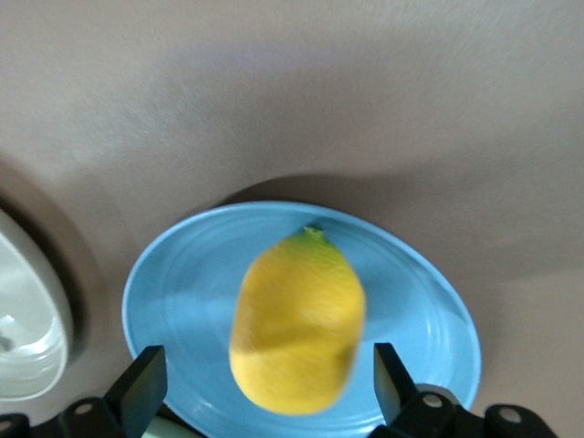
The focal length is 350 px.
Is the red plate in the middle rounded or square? The plate is blue, not red, and it is rounded.
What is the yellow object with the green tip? It is a lemon, possibly a fake one.
Estimate how far from the lens the blue plate at (172, 291) is. Answer in millimeters. Digits only. 219
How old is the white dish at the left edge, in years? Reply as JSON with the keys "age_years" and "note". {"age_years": null, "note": "The photo can't show how old the dish is."}
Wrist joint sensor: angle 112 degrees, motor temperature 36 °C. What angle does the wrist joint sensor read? 112 degrees
Now find how far the spot at (482, 61) is from the yellow lemon at (297, 319). Answer in millimeters. Digits only. 134
